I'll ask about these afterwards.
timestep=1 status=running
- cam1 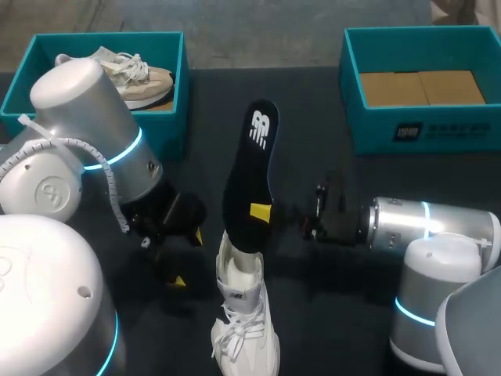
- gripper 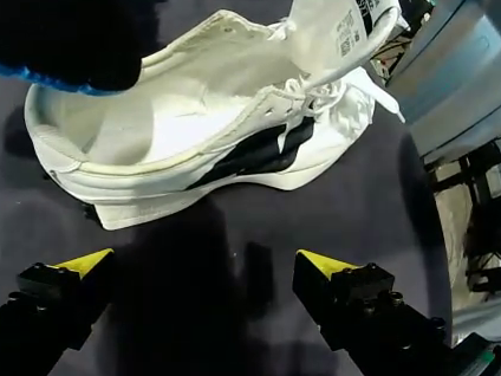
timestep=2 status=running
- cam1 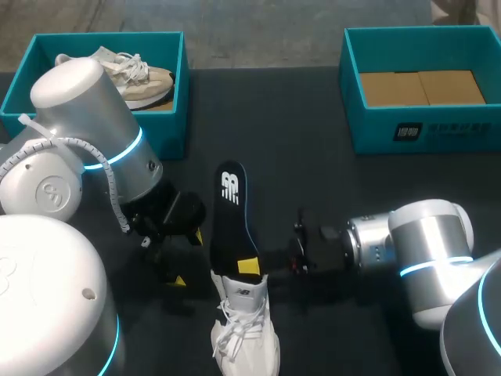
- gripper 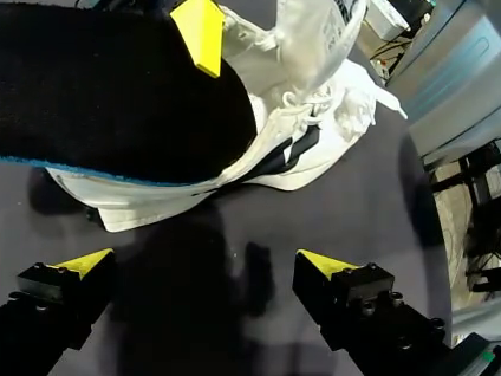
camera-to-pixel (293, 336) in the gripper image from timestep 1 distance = 19.1 cm
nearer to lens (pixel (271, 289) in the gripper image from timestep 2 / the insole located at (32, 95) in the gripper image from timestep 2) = the insole located at (32, 95) in the gripper image from timestep 2
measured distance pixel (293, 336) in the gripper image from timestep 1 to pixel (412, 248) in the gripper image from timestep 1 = 17.2 cm
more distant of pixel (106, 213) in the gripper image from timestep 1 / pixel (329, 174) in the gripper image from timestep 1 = pixel (329, 174) in the gripper image from timestep 1
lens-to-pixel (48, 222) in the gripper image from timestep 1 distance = 15.8 cm
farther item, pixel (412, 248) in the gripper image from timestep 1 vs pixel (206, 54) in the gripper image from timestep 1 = pixel (412, 248) in the gripper image from timestep 1
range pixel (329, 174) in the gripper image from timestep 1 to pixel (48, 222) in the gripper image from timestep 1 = 26.1 cm
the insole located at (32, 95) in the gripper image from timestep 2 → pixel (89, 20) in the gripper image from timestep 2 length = 3.5 cm
